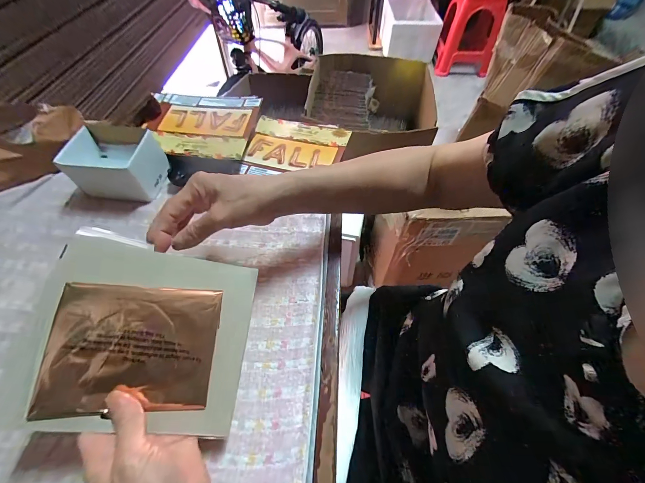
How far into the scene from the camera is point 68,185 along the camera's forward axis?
19.04 inches

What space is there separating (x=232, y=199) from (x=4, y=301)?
37.4cm

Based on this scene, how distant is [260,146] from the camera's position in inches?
21.21

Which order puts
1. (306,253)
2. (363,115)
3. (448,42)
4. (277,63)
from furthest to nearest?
1. (448,42)
2. (277,63)
3. (363,115)
4. (306,253)

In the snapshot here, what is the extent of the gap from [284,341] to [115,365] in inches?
6.73

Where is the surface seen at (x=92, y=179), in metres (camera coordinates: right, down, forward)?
(-0.354, -0.095, 0.437)

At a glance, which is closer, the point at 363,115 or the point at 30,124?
the point at 30,124

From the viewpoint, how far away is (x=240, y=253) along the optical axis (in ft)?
1.402

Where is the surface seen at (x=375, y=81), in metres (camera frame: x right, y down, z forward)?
(0.227, -0.686, 1.223)

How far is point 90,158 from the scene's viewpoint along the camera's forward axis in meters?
0.448

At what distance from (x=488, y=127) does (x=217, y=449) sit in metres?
1.520

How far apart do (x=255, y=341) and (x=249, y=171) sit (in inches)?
11.73

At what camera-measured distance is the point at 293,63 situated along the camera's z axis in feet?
5.275

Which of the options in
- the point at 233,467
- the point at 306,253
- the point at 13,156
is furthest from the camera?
the point at 13,156

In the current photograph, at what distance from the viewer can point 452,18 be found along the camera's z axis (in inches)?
84.15

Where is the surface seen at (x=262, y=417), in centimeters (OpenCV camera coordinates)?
(-6.5, 19.0, 30.8)

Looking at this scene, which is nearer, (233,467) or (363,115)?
(233,467)

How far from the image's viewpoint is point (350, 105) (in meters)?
1.068

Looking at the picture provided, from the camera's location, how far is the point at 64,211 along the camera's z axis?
466mm

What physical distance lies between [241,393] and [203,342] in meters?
0.084

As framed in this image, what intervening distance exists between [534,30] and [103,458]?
5.438ft

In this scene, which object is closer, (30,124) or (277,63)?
(30,124)

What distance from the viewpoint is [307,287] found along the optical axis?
0.392 meters
